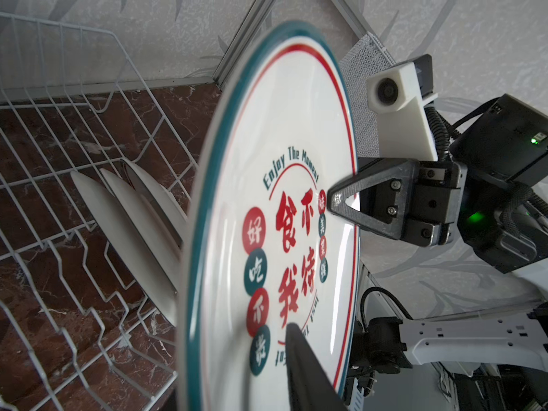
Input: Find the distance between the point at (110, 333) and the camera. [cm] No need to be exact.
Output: 29 centimetres
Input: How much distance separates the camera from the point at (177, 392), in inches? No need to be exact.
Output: 2 inches
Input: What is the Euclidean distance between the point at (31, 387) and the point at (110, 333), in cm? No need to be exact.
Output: 8 centimetres
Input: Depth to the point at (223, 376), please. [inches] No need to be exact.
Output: 3 inches
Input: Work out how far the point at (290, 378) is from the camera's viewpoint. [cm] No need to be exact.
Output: 7 centimetres
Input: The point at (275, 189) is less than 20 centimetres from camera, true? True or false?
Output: True
